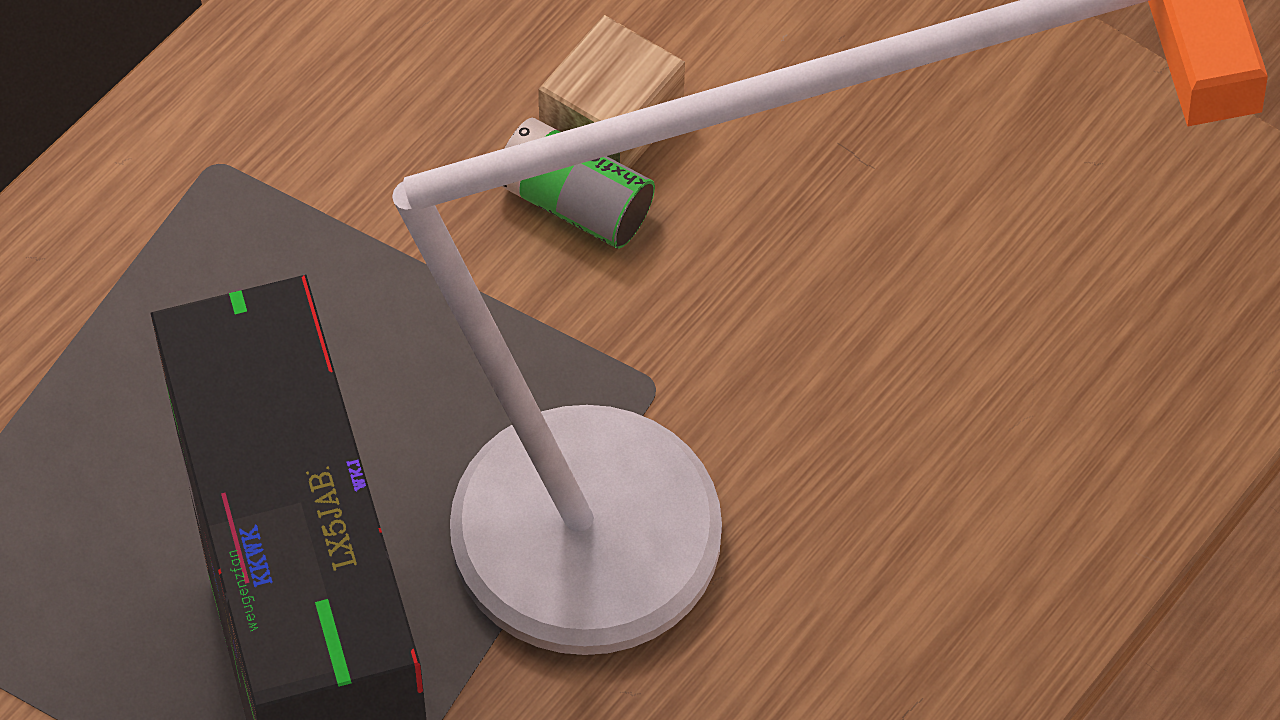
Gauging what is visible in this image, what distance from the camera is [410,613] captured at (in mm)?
1343

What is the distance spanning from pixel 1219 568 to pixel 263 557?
1281 millimetres

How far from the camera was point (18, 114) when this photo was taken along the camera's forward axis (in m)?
2.047

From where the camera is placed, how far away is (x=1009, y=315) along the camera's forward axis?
4.655 feet

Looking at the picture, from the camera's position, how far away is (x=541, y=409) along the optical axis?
139.1 cm

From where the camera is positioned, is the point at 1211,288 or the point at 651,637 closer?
the point at 651,637

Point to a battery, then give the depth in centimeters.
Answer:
[587, 192], 141.2 centimeters

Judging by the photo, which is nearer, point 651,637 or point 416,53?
point 651,637

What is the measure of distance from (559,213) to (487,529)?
0.157 m

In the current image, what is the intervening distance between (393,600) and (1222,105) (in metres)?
0.319

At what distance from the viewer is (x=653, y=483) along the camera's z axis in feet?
4.441

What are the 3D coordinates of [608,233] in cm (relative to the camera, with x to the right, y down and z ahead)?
(-1.3, -5.4, 141.4)

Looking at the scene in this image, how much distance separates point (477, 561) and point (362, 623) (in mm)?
231

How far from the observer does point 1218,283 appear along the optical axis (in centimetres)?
142.8

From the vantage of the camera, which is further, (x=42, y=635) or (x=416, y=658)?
(x=42, y=635)

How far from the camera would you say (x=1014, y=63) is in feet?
4.874

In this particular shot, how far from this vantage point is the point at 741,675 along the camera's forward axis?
4.369 ft

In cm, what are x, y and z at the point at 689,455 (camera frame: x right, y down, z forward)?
(2.0, 3.9, 136.2)
